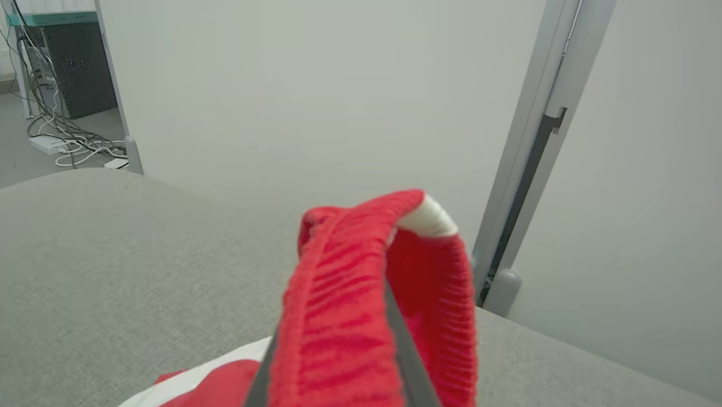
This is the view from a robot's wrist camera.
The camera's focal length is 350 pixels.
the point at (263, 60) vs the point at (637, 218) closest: the point at (637, 218)
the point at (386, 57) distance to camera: 0.528 m
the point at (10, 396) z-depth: 0.190 m
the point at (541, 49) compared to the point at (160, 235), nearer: the point at (160, 235)
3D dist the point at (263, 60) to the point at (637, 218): 0.636 m
